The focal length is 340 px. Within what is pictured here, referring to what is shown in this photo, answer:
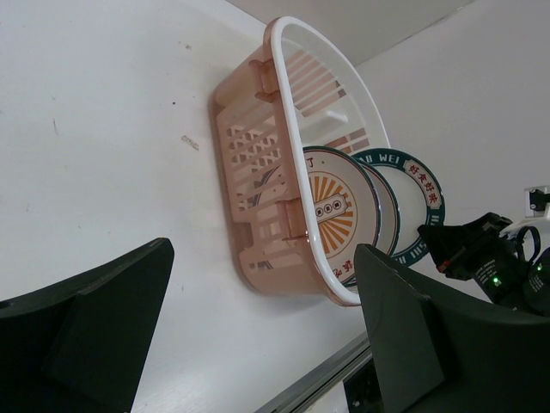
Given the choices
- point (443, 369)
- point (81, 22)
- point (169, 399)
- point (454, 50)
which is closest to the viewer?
point (443, 369)

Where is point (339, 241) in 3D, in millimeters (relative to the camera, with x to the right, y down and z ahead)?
(85, 42, 449)

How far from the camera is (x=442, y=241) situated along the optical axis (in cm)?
46.7

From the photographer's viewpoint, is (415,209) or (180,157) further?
(415,209)

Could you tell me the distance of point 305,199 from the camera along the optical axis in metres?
0.377

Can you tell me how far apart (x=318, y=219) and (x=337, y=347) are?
1.004 feet

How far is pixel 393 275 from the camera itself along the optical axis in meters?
0.101

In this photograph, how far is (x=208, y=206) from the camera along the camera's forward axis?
1.582 feet

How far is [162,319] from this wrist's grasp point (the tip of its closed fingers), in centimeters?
29.1

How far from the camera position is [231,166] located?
0.491 metres

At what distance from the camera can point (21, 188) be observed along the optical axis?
314 millimetres

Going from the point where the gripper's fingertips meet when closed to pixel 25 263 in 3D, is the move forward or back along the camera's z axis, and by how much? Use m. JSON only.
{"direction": "forward", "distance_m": 0.152}

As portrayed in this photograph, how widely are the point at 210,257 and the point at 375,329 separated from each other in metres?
0.368

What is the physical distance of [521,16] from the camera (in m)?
0.744

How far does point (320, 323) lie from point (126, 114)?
46.8 centimetres

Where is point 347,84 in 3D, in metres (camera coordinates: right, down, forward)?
(0.133, -0.229, 0.617)

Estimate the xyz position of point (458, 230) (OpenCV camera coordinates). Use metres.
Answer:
(0.246, 0.028, 0.450)

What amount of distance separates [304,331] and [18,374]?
1.804ft

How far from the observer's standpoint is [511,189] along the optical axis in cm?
76.1

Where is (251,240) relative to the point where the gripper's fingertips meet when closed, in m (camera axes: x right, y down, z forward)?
(-0.026, 0.026, 0.315)

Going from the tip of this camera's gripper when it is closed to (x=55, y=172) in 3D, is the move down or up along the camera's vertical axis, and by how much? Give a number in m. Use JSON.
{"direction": "up", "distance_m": 0.054}

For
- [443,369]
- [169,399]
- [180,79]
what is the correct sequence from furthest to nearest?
[180,79] → [169,399] → [443,369]

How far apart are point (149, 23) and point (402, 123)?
26.83 inches

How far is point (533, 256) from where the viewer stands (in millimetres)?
380

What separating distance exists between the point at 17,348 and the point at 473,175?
3.023ft

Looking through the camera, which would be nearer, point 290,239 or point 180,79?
point 290,239

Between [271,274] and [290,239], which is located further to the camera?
[271,274]
